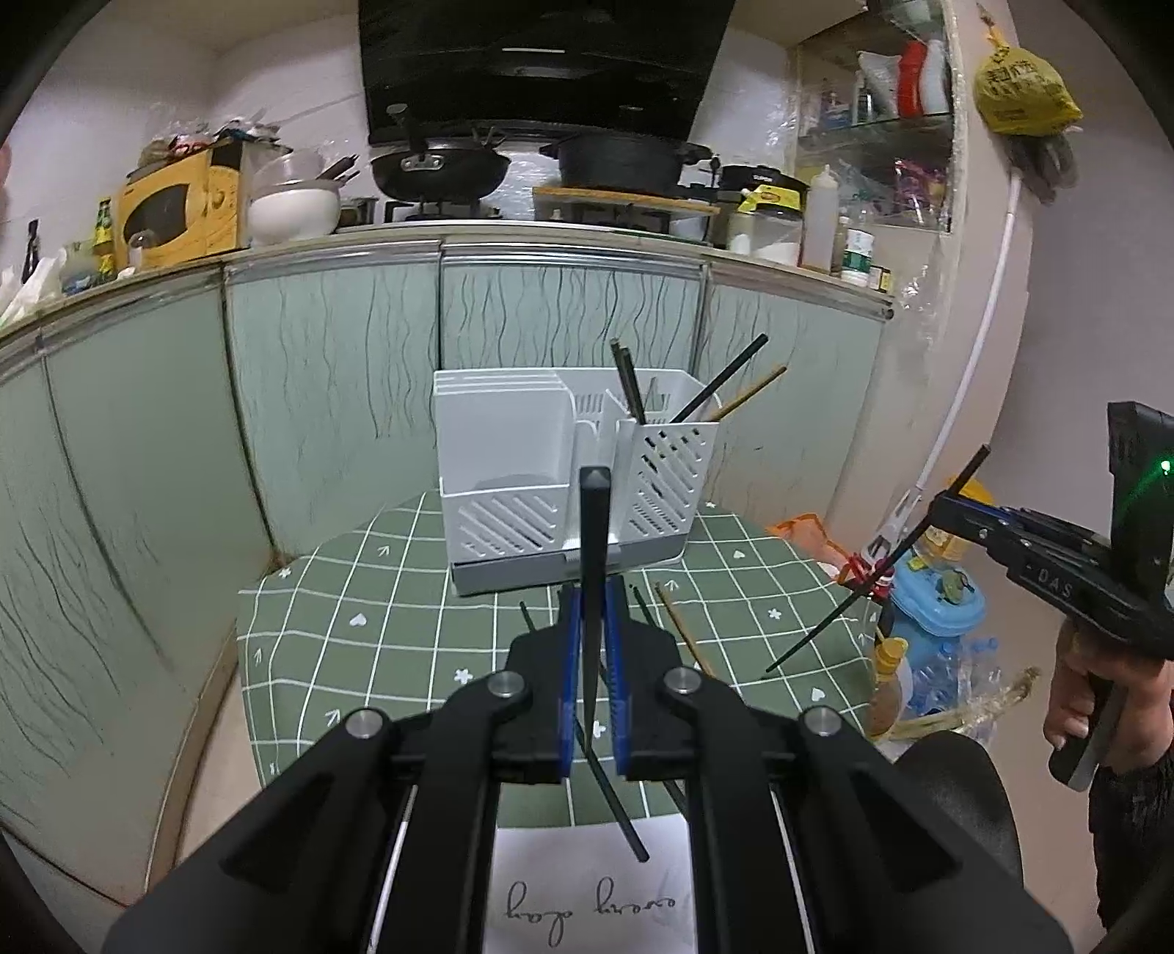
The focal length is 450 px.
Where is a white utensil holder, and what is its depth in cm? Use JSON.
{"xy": [515, 432], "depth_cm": 35.1}
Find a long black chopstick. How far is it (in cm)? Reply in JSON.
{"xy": [752, 349], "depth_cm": 35.9}
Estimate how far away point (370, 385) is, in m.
0.74
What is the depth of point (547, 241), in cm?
65.9
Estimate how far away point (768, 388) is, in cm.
81.7
